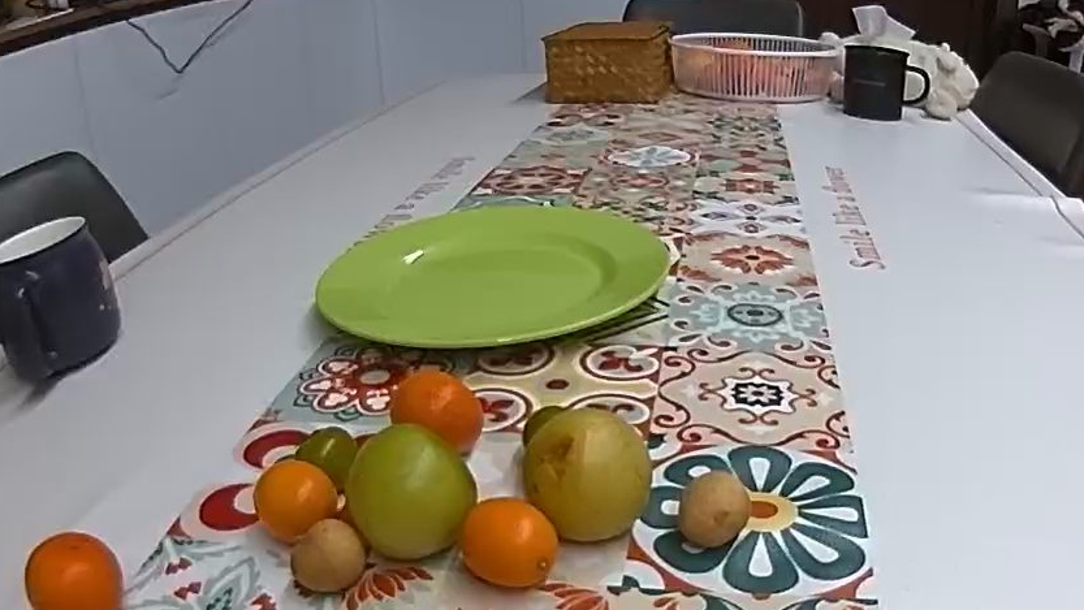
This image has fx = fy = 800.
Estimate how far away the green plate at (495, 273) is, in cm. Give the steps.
Actual span: about 22.1 cm
Opposite edges: (315, 292), (673, 256)
Apparent span = sqrt((673 - 315)^2 + (292 - 256)^2) = 360 px
Distance = focal length * actual span / apparent span = 800 * 22.1 / 360 = 49.1 cm
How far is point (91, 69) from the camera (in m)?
1.008
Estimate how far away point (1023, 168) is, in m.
0.793
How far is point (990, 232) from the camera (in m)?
0.605
